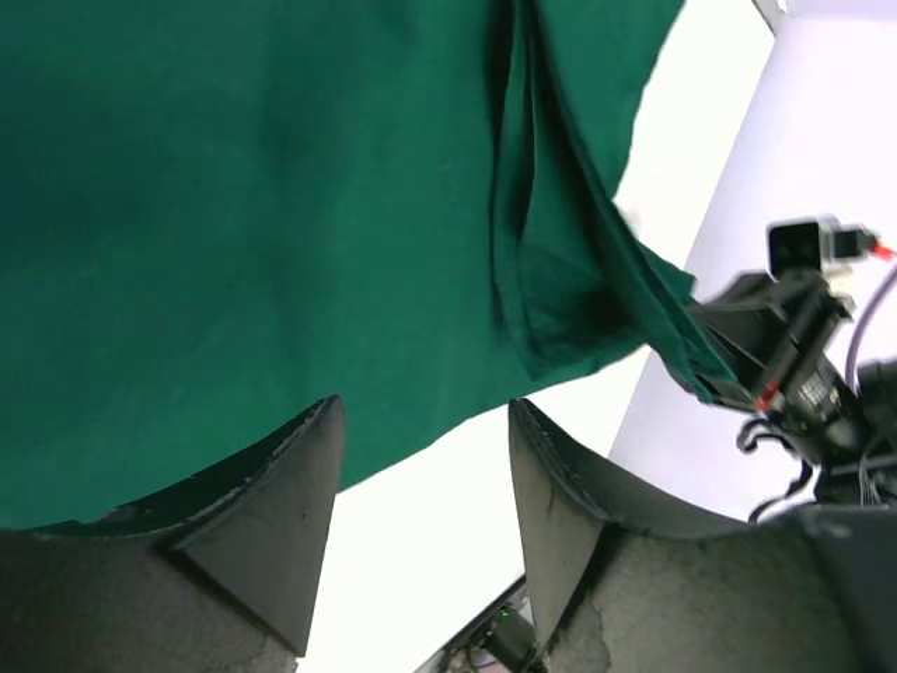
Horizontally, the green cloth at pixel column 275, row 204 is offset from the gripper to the left.
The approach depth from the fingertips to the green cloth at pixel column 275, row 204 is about 0.092 metres.
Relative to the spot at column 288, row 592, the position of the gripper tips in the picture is higher.
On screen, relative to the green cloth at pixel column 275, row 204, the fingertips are lower.
